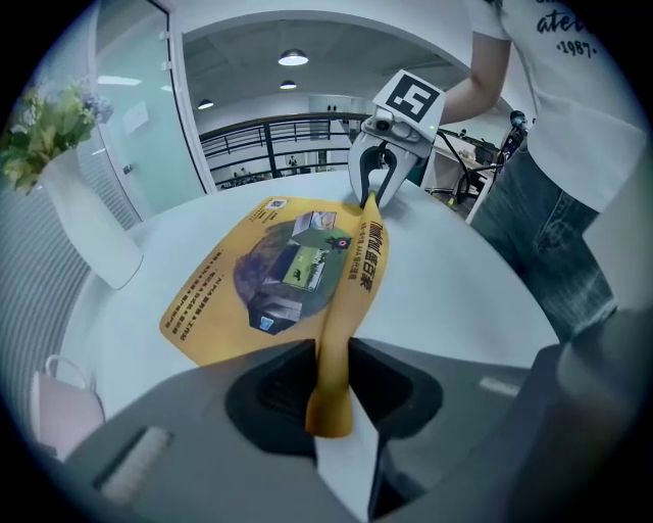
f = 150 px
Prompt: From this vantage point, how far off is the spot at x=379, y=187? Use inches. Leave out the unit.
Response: 12.6

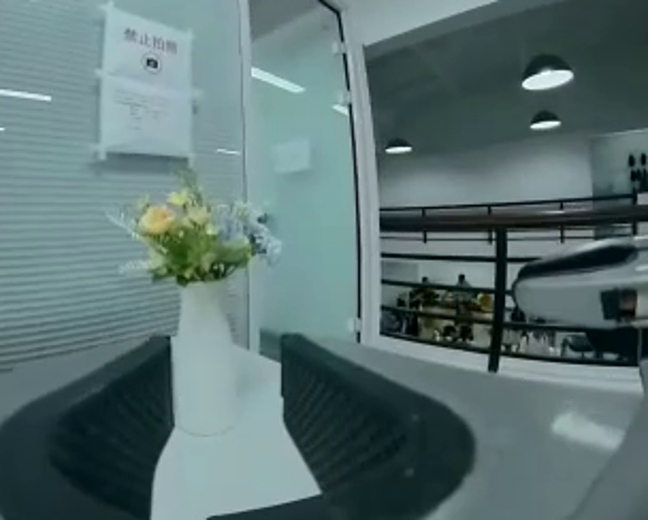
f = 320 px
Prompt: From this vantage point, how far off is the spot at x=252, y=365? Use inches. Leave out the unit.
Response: 26.3

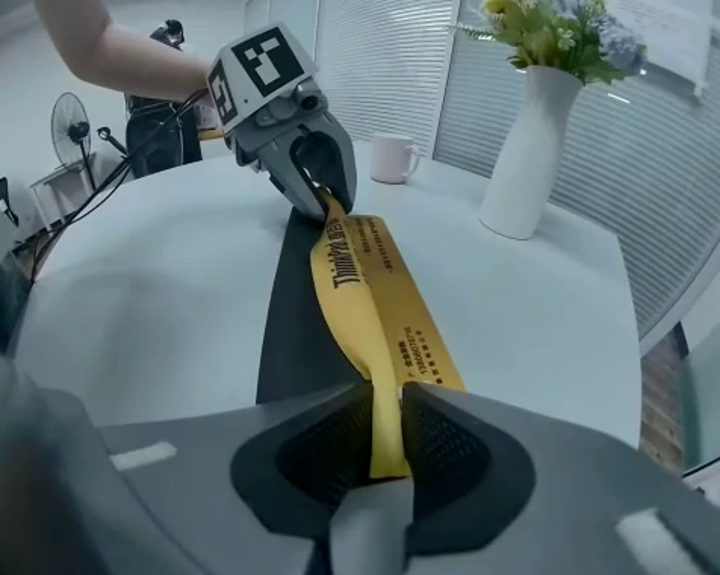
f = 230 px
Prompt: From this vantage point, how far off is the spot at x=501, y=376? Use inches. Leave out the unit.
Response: 5.2

